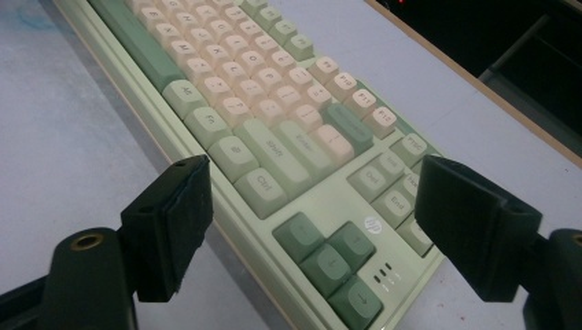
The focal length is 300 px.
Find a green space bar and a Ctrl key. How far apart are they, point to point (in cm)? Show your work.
Green space bar: pixel (153, 58), depth: about 17.3 cm
Ctrl key: pixel (260, 189), depth: about 14.3 cm
Difference across the image: about 9.9 cm
Depth difference = 17.3 - 14.3 = 3.0 cm
Distance = sqrt(difference across the image^2 + depth difference^2) = sqrt(9.9^2 + 3.0^2) = 10.3 cm
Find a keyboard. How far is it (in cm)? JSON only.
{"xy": [225, 79], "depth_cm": 18.6}
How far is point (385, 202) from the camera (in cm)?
16.3
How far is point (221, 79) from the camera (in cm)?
18.8
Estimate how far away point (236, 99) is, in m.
0.17
